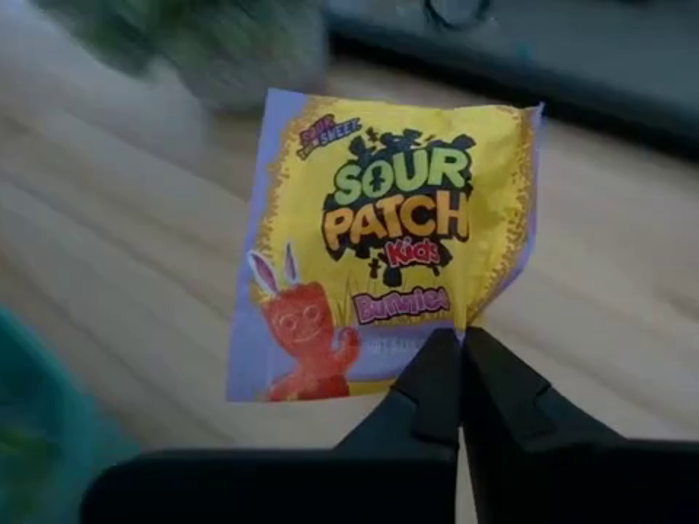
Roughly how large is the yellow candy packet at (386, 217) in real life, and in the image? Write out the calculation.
Physical span ~ 6.5 cm
Edges: (375, 390), (394, 105)
Span in the image = sqrt((394 - 375)**2 + (390 - 105)**2) = 286 px
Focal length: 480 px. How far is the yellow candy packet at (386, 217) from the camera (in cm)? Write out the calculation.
Distance = focal length * physical span / span in the image = 480 * 6.5 / 286 = 10.9 cm
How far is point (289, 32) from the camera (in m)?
0.229
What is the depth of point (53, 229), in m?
0.243
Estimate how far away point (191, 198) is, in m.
0.248
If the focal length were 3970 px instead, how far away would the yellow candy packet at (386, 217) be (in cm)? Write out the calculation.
Distance = focal length * physical span / span in the image = 3970 * 6.5 / 286 = 90.2 cm
